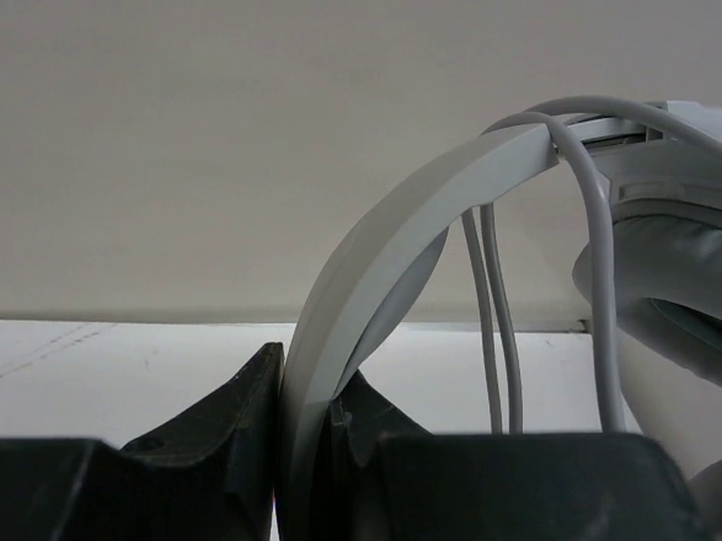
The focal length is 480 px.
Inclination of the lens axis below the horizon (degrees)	46
